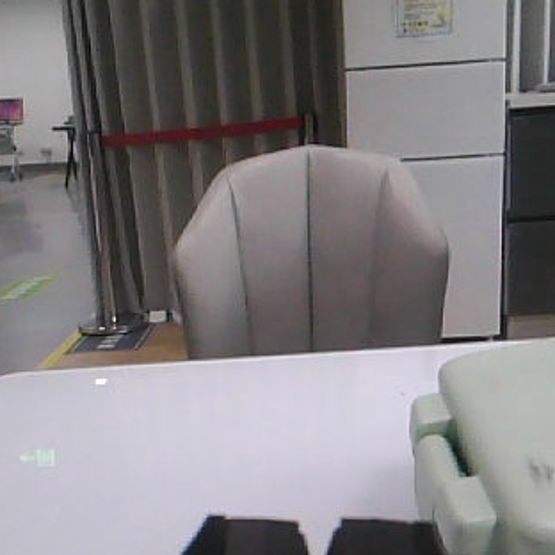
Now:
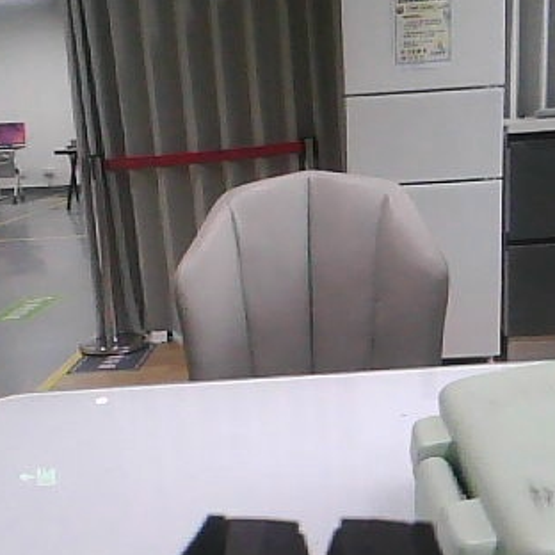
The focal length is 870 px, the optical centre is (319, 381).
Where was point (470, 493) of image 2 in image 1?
[469, 470]
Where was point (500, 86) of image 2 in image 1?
[502, 59]
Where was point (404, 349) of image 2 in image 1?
[404, 328]
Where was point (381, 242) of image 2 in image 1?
[381, 219]
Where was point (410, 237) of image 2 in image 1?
[410, 213]
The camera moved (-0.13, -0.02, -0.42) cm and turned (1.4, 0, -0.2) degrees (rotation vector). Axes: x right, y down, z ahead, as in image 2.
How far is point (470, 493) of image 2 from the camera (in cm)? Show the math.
Same point in image 1: (469, 470)
Lens distortion: small
Corrected for the turn = (469, 470) rotated by (-1.4, 0, 0.2) degrees = (469, 492)
Shift in x = 469 - 470 = -1 px, too small to triangulate
Estimated depth ≈ 46.1 cm
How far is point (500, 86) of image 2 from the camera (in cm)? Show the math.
Same point in image 1: (502, 59)
Lens distortion: small
Corrected for the turn = (502, 59) rotated by (-1.4, 0, 0.2) degrees = (501, 84)
Shift in y = 84 - 86 = -2 px, too small to triangulate
Estimated depth ≈ 313.1 cm
